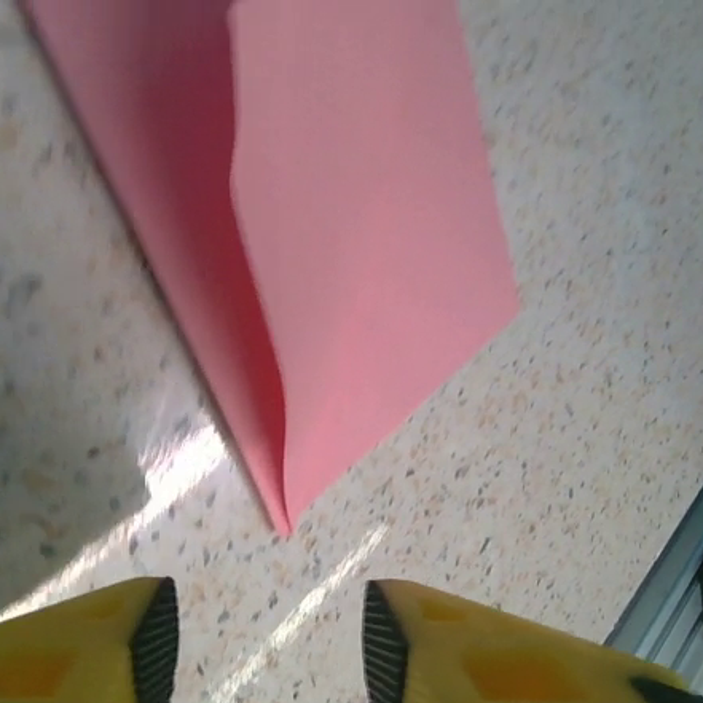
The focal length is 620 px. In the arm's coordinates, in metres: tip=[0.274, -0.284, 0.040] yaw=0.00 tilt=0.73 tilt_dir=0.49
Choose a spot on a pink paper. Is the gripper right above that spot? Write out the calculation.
Pink paper: pixel (327, 254)
Spot straight below the gripper: (173, 546)
Gap right in the image ≈ 0.037 m
Gap up in the image ≈ 0.055 m
Image right, in the arm's axes = (cos(yaw), sin(yaw)) = (cos(0.00), sin(0.00)) = (1.000, 0.000)
Image up, in the arm's axes = (-sin(yaw), cos(yaw)) = (0.000, 1.000)
Move = gap right × image right + gap up × image up = 0.037 × (1.000, 0.000) + 0.055 × (0.000, 1.000) = (0.037, 0.055) m
New position = tip + move = (0.274, -0.284) + (0.037, 0.055) = (0.311, -0.229) m
Distance to move = √(0.037² + 0.055²) = 0.066 m
Lined up (within 0.02 m)? 0.066 ≥ 0.02, so no
